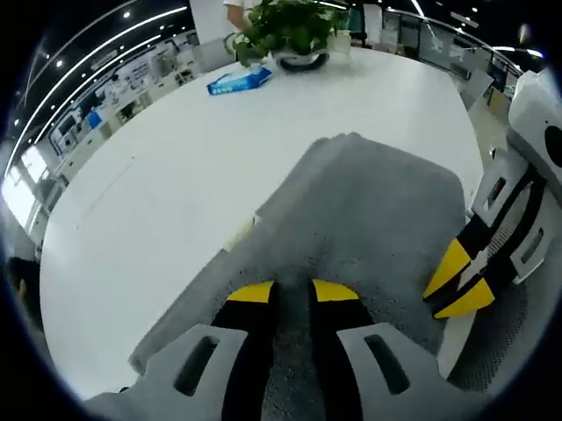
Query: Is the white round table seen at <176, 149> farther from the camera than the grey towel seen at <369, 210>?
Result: yes
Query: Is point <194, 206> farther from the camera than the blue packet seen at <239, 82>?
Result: no
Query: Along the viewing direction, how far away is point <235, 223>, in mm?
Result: 169 mm
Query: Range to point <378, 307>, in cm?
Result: 10.2 cm
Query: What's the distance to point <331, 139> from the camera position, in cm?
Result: 22.4 cm
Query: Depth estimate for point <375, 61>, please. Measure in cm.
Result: 59.6 cm
